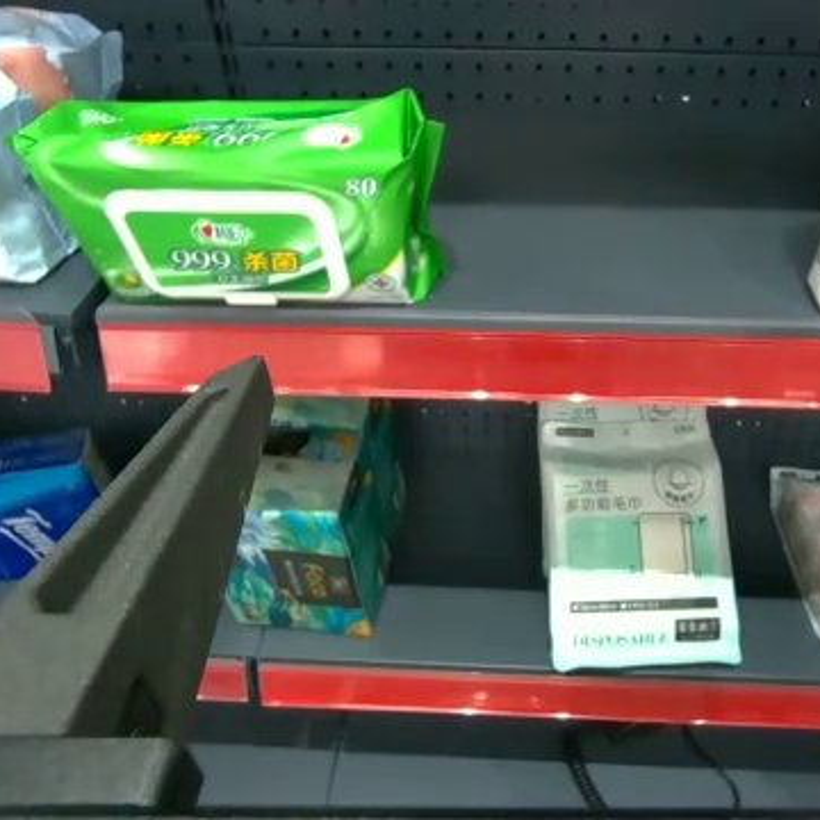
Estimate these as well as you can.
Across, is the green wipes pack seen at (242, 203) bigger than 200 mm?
No.
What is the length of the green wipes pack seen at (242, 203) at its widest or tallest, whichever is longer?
I'd guess 18.3 cm.
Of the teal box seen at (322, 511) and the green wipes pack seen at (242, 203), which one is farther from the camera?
The teal box sits farther back.
